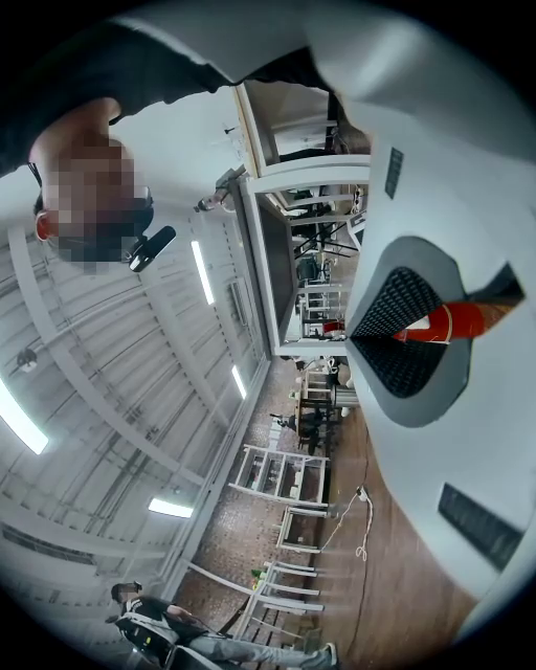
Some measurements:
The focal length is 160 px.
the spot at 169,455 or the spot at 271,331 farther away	The spot at 169,455.
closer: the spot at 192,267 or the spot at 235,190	The spot at 235,190.
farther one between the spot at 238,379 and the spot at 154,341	The spot at 238,379.
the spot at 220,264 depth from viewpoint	4.04 metres.
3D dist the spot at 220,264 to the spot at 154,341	2.79 metres.
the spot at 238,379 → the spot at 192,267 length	2.79 metres.
